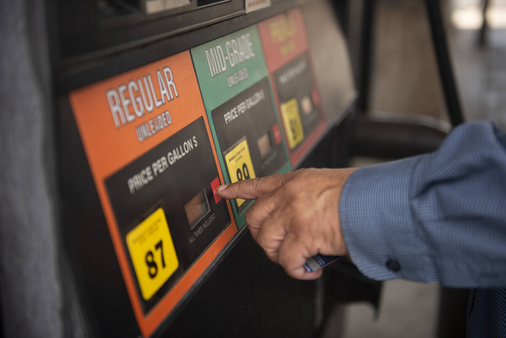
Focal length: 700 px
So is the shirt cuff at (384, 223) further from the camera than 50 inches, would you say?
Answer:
no
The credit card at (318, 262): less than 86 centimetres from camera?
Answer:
yes
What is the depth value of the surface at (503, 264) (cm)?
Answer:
It's about 57.4 centimetres away.
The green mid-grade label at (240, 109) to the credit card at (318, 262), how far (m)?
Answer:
Just about 0.168 metres.
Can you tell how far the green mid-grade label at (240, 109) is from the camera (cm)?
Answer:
68.4 centimetres from the camera.
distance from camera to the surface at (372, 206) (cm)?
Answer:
61.7 centimetres.
